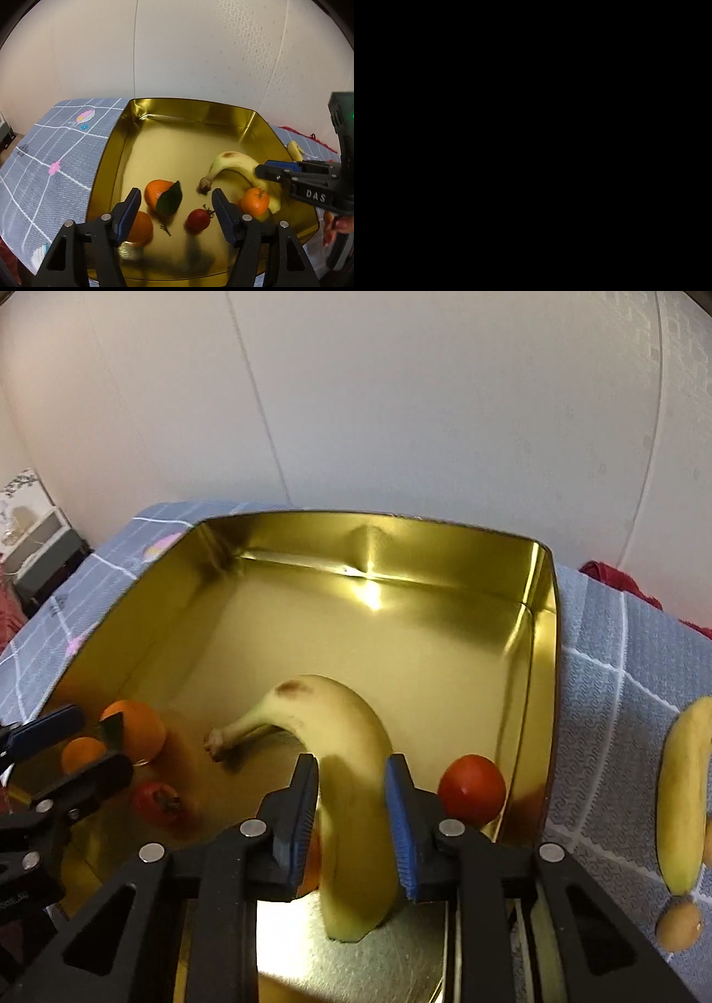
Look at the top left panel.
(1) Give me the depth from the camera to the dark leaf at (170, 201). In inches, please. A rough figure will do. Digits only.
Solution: 5
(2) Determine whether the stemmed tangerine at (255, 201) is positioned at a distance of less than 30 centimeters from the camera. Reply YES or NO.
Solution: YES
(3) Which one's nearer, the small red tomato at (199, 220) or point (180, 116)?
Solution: small red tomato at (199, 220)
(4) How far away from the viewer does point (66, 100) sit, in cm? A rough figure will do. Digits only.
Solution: 35
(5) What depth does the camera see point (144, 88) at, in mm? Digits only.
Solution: 364
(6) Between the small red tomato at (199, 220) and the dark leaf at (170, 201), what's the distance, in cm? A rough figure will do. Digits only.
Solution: 4
